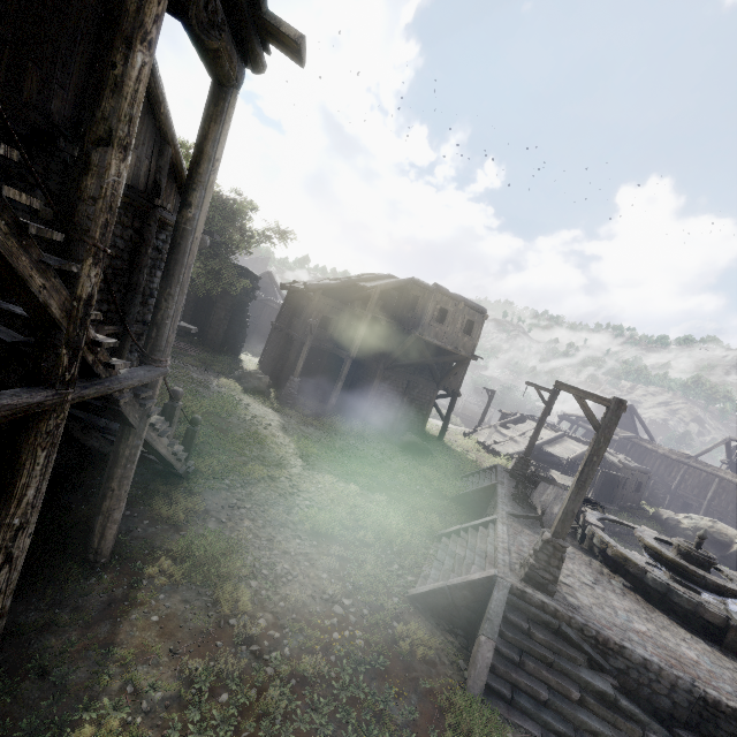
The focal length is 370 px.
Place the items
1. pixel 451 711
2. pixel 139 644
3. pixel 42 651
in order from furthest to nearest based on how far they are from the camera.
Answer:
pixel 451 711 → pixel 139 644 → pixel 42 651

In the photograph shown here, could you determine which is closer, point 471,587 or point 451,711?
point 451,711

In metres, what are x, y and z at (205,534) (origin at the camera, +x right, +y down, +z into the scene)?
(-3.76, 3.84, 8.50)

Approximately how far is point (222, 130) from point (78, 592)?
25.5ft

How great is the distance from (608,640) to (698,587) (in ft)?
19.9

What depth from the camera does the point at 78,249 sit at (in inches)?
152

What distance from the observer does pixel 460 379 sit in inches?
1059

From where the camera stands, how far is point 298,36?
5082mm

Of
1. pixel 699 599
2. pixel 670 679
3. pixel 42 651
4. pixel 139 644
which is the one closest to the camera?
pixel 42 651

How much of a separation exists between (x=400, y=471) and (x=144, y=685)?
13695 millimetres

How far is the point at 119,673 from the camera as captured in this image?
204 inches

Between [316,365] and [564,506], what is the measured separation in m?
22.6

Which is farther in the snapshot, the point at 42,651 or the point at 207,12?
the point at 42,651

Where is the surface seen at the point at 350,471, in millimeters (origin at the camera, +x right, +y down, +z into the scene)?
(-747, 4311, 15414)

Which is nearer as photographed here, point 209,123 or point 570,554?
point 209,123

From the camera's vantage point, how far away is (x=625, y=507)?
28078 mm

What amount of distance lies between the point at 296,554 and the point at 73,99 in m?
9.72

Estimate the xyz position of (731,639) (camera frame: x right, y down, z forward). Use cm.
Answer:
(903, 674, 916)

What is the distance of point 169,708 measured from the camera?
4.99m

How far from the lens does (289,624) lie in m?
7.00

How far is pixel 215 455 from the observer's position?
12242mm

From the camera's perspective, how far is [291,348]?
23.0 meters

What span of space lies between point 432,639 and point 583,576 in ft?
17.1
